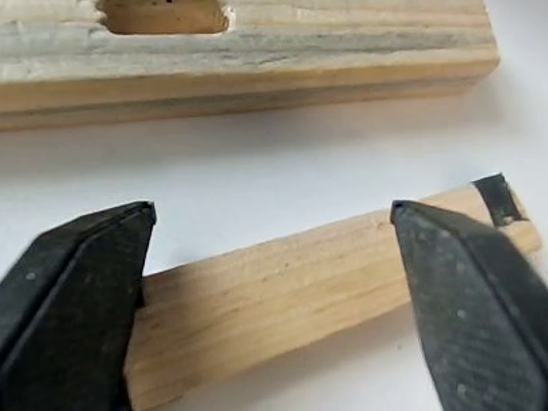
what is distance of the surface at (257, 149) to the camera 12.4 cm or so.
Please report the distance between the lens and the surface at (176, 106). 11.3 cm from the camera.
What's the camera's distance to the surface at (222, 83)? Depth: 10.8 cm.
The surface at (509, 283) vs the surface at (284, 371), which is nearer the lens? It's the surface at (509, 283).
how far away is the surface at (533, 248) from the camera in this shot Depth: 12.9 cm.
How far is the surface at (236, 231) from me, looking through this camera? I'd estimate 11.3 cm.
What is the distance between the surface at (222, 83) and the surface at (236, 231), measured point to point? Straight line: 4.0 cm.
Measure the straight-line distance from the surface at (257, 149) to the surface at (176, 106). roughly 2.6 cm
